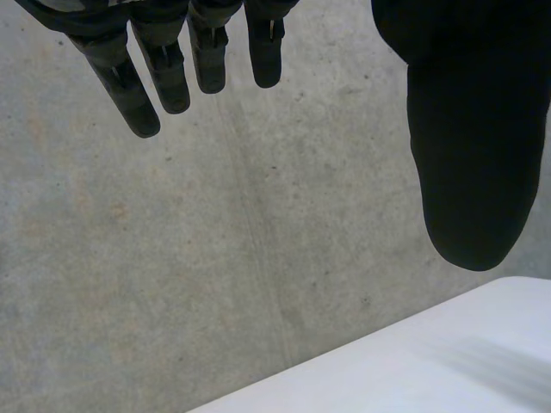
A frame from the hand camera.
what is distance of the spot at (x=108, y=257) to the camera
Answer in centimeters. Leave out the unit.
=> 63.2
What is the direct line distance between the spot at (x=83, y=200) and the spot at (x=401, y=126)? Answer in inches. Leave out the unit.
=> 29.1
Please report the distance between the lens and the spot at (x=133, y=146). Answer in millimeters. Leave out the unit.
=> 657
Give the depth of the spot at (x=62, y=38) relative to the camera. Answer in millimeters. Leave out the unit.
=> 626
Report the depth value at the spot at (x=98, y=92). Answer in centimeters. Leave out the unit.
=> 64.3
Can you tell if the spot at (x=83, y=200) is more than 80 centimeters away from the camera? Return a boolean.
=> false
